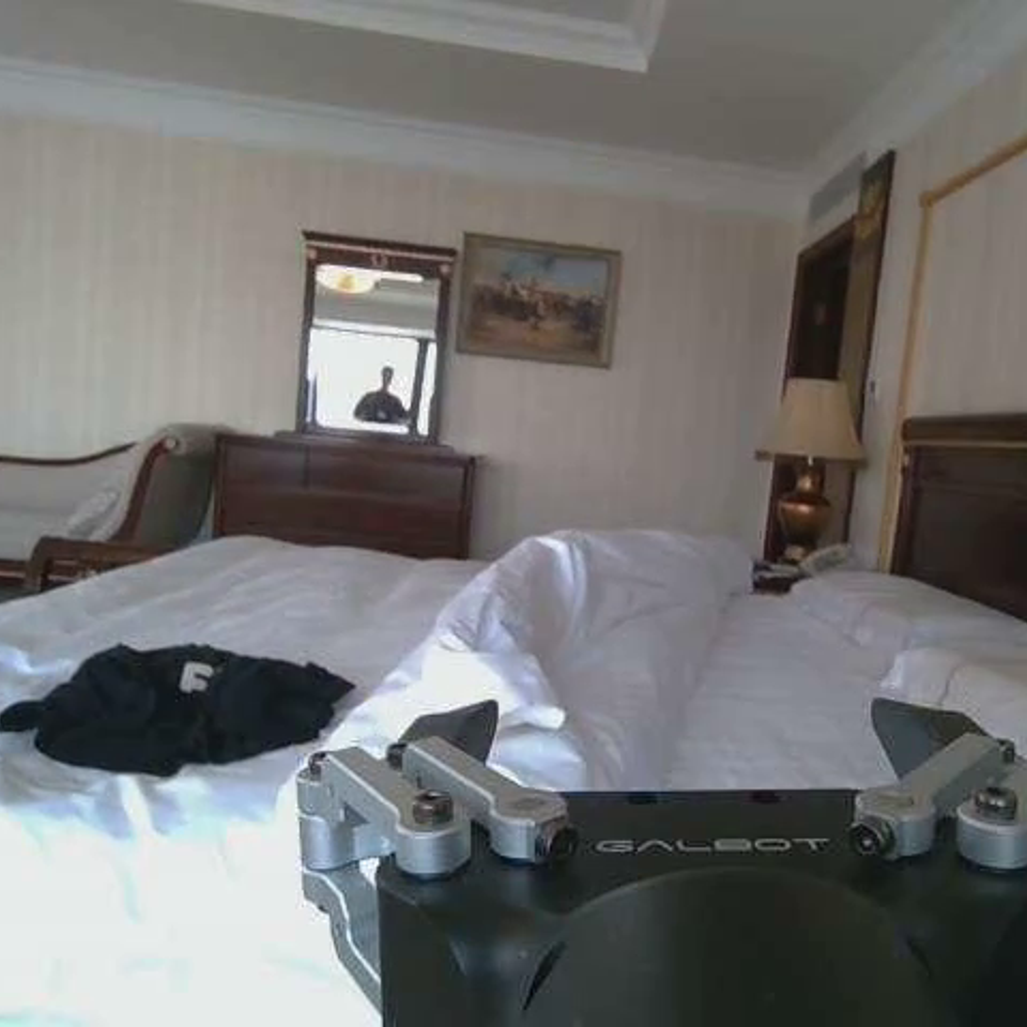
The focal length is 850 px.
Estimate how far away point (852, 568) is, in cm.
298.8
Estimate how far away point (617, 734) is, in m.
0.99
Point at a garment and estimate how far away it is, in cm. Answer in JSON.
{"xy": [159, 711], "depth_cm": 102.1}
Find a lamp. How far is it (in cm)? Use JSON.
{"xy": [816, 428], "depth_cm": 316.2}
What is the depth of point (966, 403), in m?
2.58
